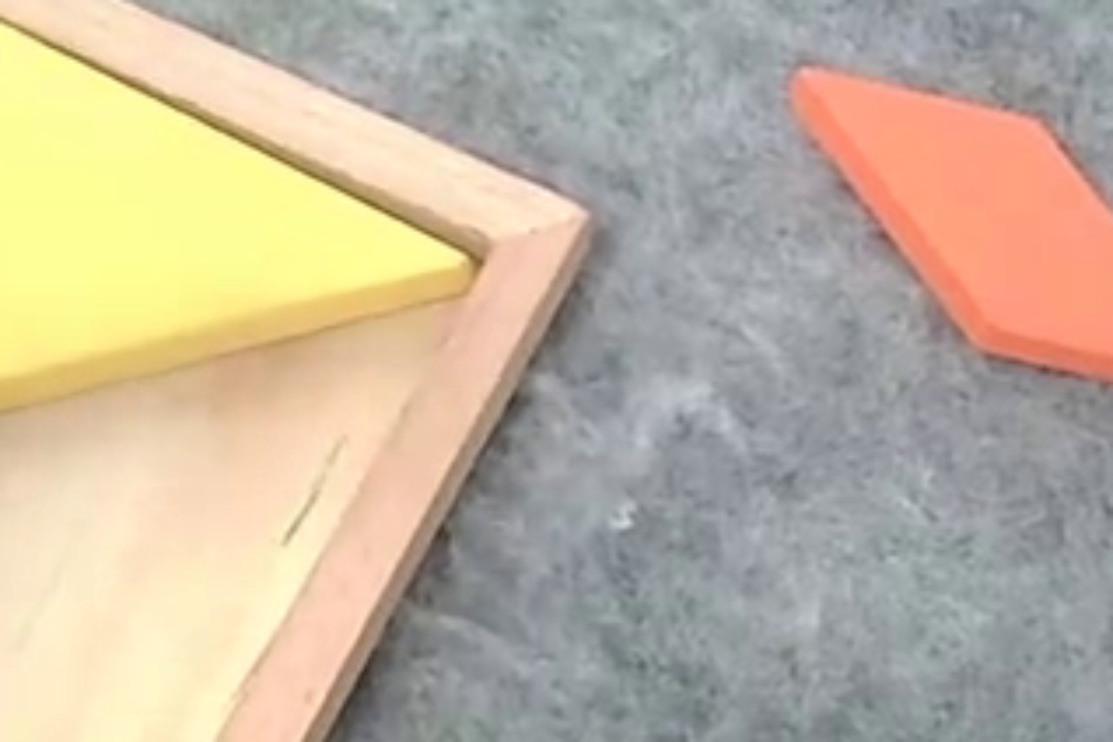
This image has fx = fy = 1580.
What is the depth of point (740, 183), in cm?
23.0
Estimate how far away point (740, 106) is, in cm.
23.4
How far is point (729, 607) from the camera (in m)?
0.21
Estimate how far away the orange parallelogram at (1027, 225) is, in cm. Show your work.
True span: about 2.9 cm
Opposite edges: (936, 298), (1087, 178)
Apparent span = sqrt((1087 - 936)^2 + (298 - 178)^2) = 193 px
Depth = focal length * true span / apparent span = 1580 * 2.9 / 193 = 23.7 cm
